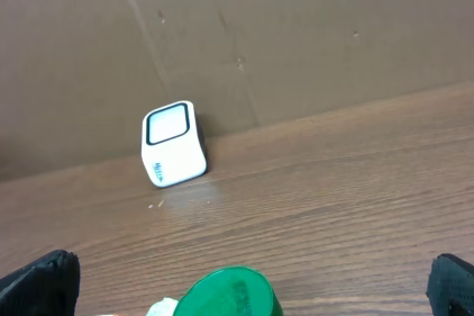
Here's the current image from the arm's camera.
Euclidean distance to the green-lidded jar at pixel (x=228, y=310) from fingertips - 14.3 cm
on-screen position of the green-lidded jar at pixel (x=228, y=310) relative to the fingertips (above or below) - below
